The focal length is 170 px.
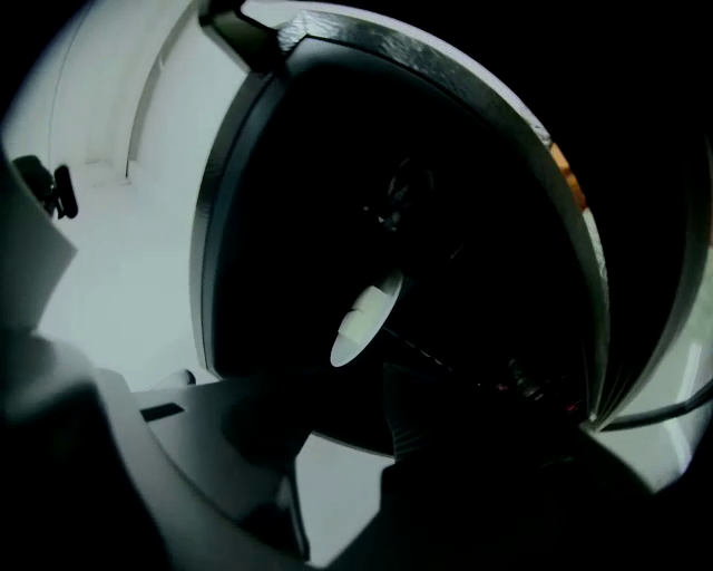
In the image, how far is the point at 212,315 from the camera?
0.392 feet

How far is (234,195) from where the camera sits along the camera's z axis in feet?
0.242

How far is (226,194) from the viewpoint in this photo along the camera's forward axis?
7.1 centimetres

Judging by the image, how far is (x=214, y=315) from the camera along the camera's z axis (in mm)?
120

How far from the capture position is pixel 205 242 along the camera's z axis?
8.5cm

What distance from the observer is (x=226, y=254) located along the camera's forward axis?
96mm

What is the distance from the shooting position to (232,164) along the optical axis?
0.062 meters

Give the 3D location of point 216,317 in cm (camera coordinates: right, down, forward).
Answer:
(-12.5, 3.1, 12.4)

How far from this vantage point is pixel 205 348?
15.0 centimetres

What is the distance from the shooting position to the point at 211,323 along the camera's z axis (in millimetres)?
126
